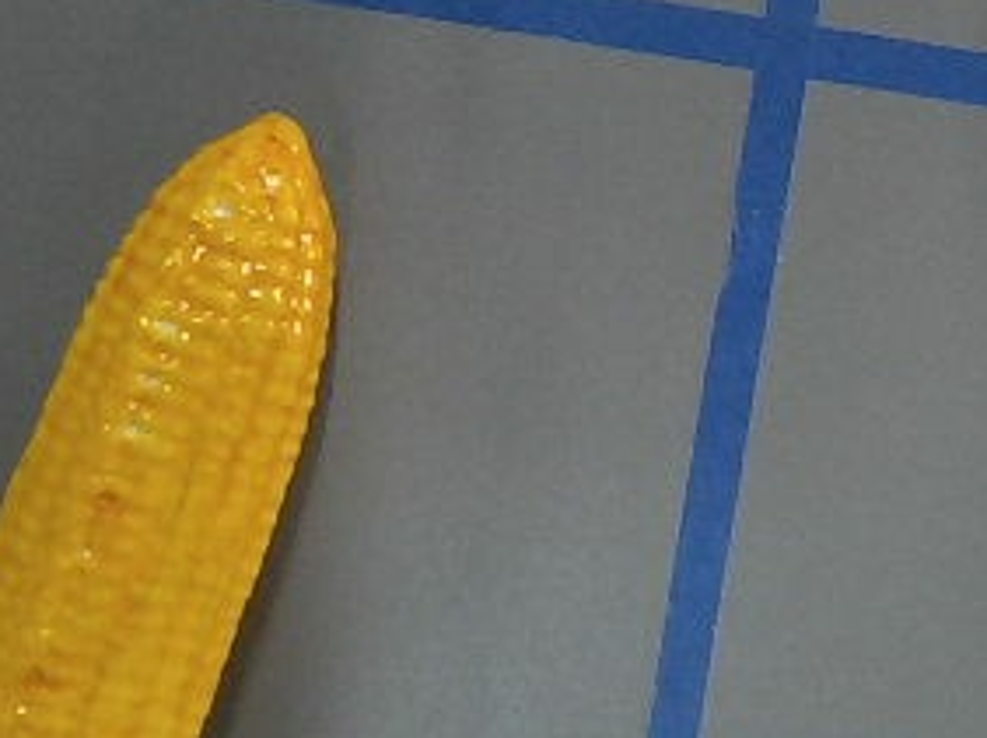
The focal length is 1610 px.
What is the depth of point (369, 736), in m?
0.31
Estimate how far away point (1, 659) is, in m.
0.26
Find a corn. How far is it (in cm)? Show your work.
Location: (131, 515)
Edge pixels: (23, 455), (267, 552)
Apparent size = √((267 − 23)² + (552 − 455)²) = 263 px
Actual size ≈ 4.3 cm
Depth = focal length × actual size ÷ apparent size = 1610 × 4.3 ÷ 263 = 26.3 cm
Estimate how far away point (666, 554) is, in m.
0.31
